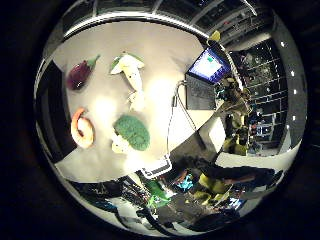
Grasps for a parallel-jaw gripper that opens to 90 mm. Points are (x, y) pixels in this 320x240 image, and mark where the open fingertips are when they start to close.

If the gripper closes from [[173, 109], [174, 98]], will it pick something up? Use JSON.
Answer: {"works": false, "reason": "too_narrow"}

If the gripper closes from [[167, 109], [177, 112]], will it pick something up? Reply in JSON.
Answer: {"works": false, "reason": "slips"}

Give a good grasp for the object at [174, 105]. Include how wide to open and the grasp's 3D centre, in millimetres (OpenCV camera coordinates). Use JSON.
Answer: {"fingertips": [[169, 99], [179, 103]], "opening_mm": 66, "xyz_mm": [24, 8, 420]}

